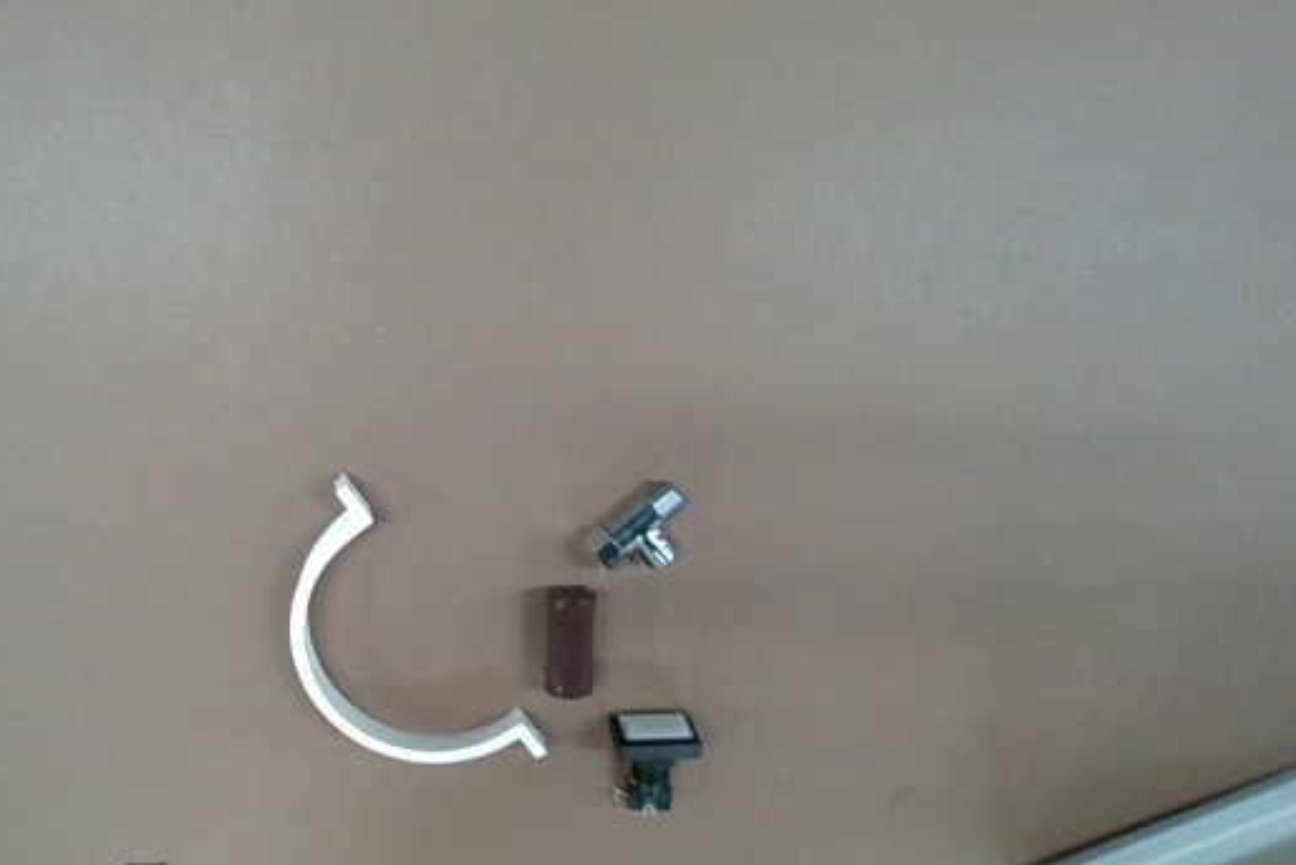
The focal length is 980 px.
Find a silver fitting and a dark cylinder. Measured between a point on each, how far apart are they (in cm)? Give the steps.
Silver fitting: at (631, 533), depth ≈ 55.4 cm
Dark cylinder: at (571, 606), depth ≈ 55.9 cm
Offset in the image plane ≈ 5.4 cm
Depth offset = 55.9 − 55.4 = 0.5 cm
Straight-line distance = √(offset in the image plane² + depth offset²) = √(5.4² + 0.5²) = 5.4 cm
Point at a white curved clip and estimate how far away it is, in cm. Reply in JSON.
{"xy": [414, 747], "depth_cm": 57.8}
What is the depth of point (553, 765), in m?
0.607
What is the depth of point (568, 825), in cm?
61.9
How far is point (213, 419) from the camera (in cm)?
53.2
